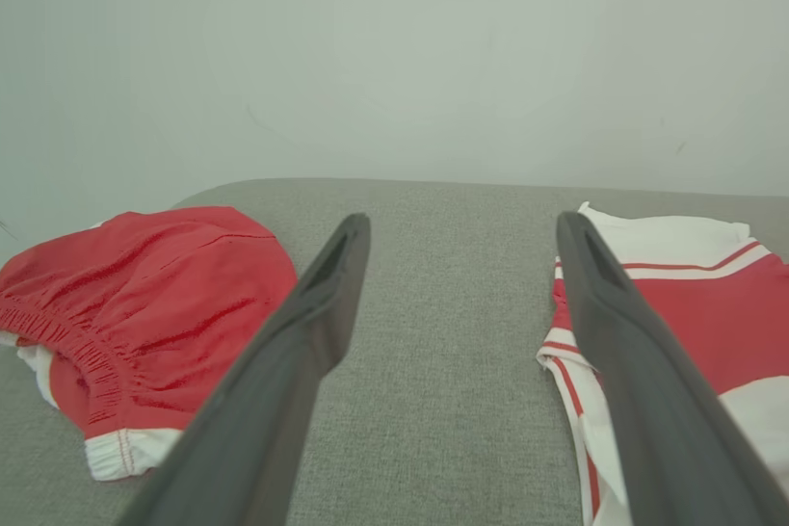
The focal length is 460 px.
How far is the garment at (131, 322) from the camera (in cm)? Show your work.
Actual size ≈ 16.7 cm
Opposite edges: (44, 395), (254, 222)
Apparent size = √((254 - 44)² + (395 - 222)²) = 272 px
Distance = focal length × actual size / apparent size = 460 × 16.7 / 272 = 28.2 cm
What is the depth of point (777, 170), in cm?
64.1
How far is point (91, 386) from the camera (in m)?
0.22
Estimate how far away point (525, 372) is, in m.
0.26
